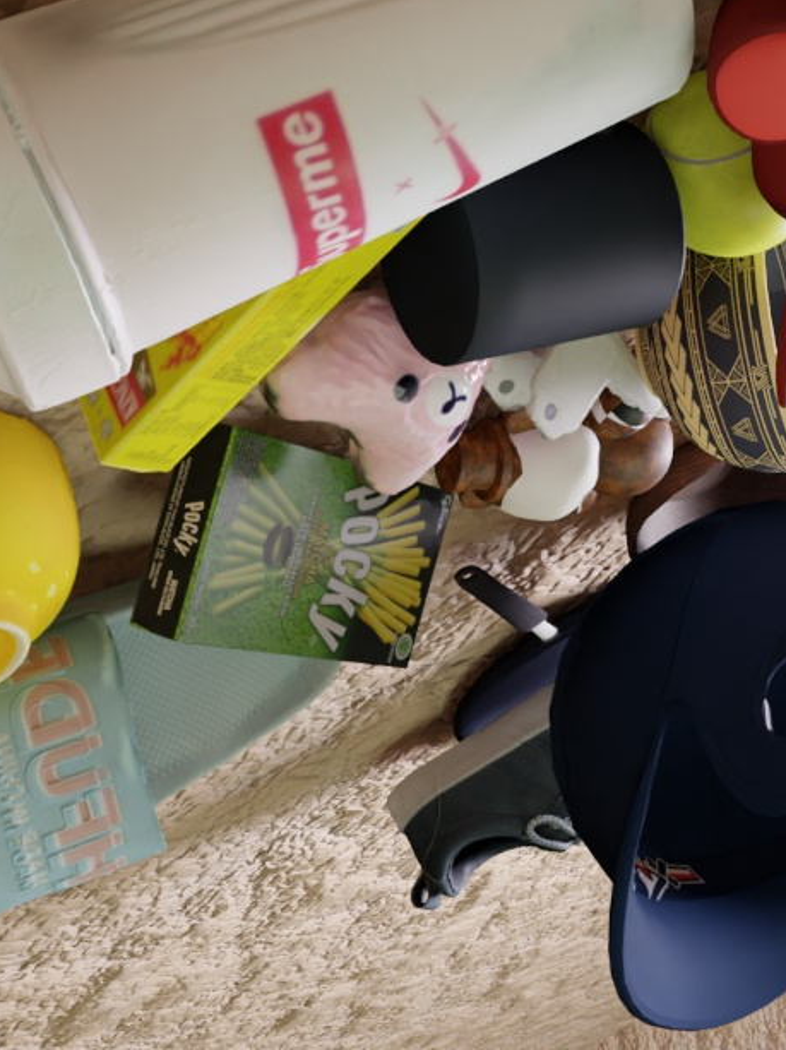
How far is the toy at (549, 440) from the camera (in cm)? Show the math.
Opposite edges: (425, 474), (666, 472)
Actual size ≈ 10.4 cm
Apparent size = sqrt((666 - 425)^2 + (474 - 472)^2) = 241 px
Focal length ≈ 1570 px
Depth = focal length * actual size / apparent size = 1570 * 10.4 / 241 = 67.8 cm
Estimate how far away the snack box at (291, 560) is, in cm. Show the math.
Opposite edges: (158, 521), (426, 595)
Actual size ≈ 11.2 cm
Apparent size = sqrt((426 - 158)^2 + (595 - 521)^2) = 278 px
Depth = focal length * actual size / apparent size = 1570 * 11.2 / 278 = 63.3 cm
